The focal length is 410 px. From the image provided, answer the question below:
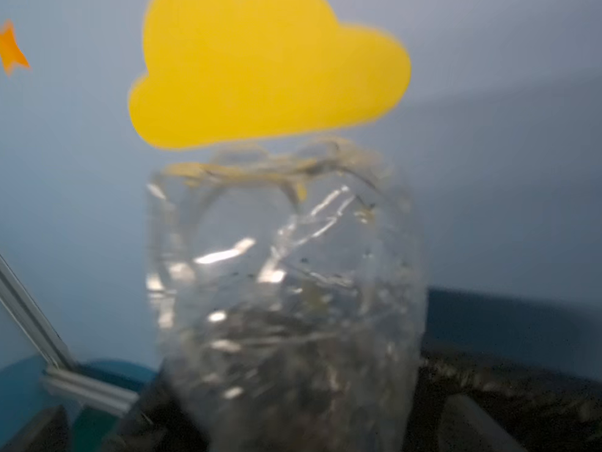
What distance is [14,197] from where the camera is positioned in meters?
0.504

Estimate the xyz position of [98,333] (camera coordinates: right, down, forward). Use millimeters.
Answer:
(-338, 164, 653)

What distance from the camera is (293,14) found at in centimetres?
26.4

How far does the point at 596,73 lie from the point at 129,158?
1.184ft

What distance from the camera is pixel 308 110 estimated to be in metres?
0.302

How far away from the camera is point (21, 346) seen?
706mm

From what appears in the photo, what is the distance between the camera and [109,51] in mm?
322

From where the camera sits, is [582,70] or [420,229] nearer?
[582,70]

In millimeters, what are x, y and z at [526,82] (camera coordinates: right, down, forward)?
(126, -78, 254)

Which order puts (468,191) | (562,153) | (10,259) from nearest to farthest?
1. (562,153)
2. (468,191)
3. (10,259)

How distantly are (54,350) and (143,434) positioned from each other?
23.08 inches

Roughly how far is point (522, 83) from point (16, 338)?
829 mm

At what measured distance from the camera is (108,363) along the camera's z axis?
0.708 m

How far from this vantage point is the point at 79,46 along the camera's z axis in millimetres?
328

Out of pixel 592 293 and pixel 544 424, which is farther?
pixel 592 293

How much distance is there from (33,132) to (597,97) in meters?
0.488

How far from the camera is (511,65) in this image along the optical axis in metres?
0.250

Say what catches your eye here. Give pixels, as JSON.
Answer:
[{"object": "orange bottle", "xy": [286, 309]}]
